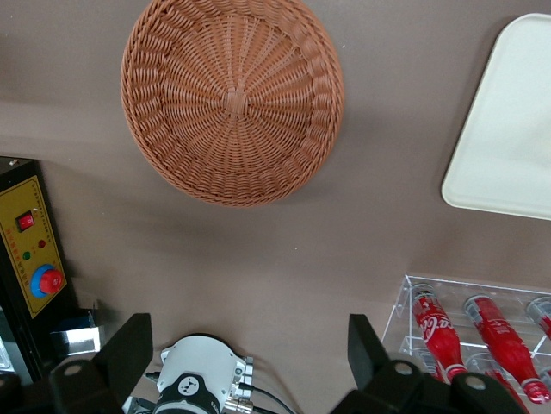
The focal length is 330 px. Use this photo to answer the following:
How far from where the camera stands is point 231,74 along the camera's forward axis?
1.520 ft

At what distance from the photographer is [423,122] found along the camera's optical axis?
482mm

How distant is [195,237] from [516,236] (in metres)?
0.55

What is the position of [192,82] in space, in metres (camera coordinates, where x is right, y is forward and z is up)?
(-0.121, 0.470, 0.182)

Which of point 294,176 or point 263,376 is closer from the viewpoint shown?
point 294,176

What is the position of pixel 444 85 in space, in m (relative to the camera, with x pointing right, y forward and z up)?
(0.230, 0.458, 0.173)

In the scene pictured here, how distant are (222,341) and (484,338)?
0.50 m

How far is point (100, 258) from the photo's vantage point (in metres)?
0.64

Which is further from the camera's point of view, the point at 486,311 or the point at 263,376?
the point at 263,376

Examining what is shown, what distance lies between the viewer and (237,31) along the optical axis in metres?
0.44

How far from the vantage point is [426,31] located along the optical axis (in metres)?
0.43

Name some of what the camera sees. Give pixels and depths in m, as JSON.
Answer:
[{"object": "black control box", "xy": [30, 259], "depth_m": 0.554}, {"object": "basket", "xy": [232, 99], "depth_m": 0.476}]

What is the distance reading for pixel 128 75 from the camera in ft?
1.40

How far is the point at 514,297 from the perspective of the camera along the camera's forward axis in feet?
1.99

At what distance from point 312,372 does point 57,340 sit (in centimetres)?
52.2

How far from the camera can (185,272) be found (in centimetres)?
64.1

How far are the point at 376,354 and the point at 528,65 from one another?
0.50 m

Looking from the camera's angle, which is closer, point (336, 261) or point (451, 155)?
point (451, 155)
